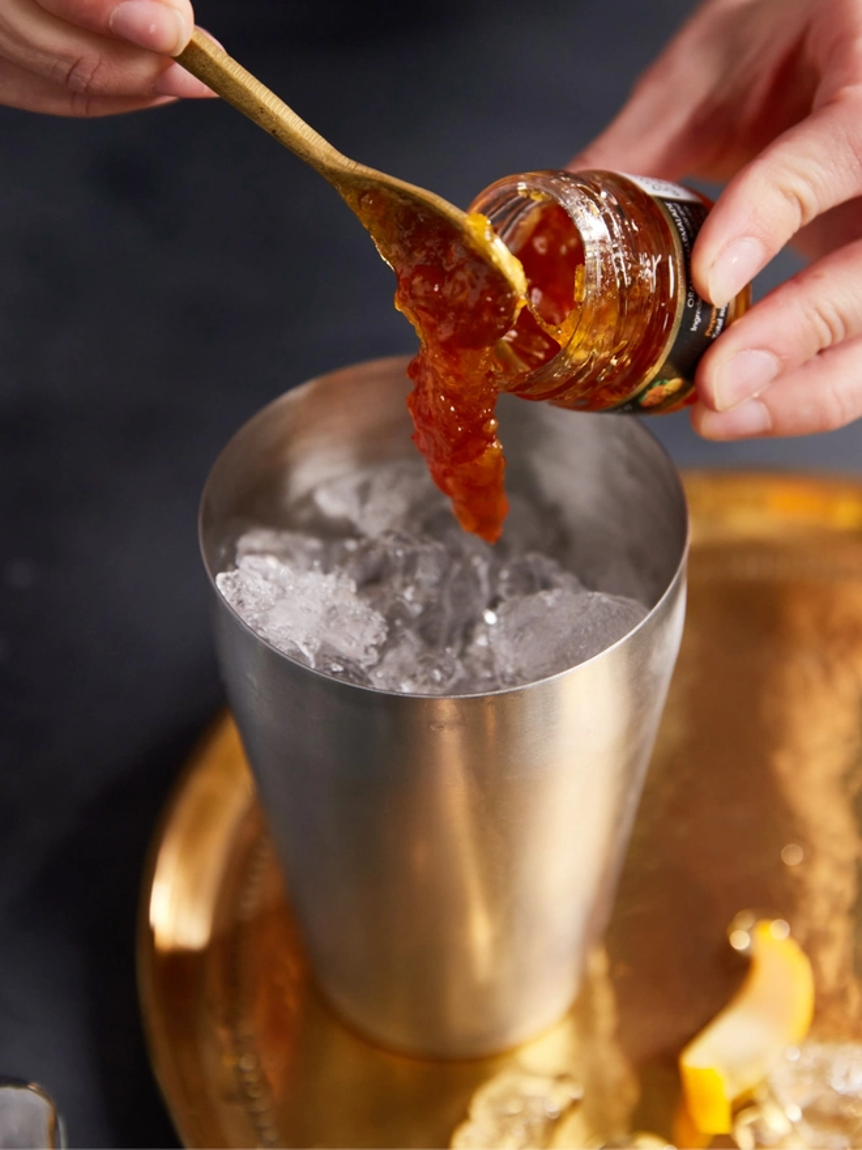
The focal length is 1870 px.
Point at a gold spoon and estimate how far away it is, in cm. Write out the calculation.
Location: (354, 178)
Edge pixels: (182, 52), (524, 293)
Size in pixels = √((524 - 182)² + (293 - 52)²) = 418 px
Physical size ≈ 7.0 cm
Depth = focal length × physical size / size in pixels = 1870 × 7.0 / 418 = 31.3 cm
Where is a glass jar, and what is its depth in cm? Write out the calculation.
Location: (604, 289)
Edge pixels: (562, 171), (648, 412)
Size in pixels = √((648 - 562)² + (412 - 171)²) = 256 px
Physical size ≈ 4.6 cm
Depth = focal length × physical size / size in pixels = 1870 × 4.6 / 256 = 33.6 cm
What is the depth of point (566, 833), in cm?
34.0
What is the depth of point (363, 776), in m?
0.320
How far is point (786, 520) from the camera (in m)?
0.461
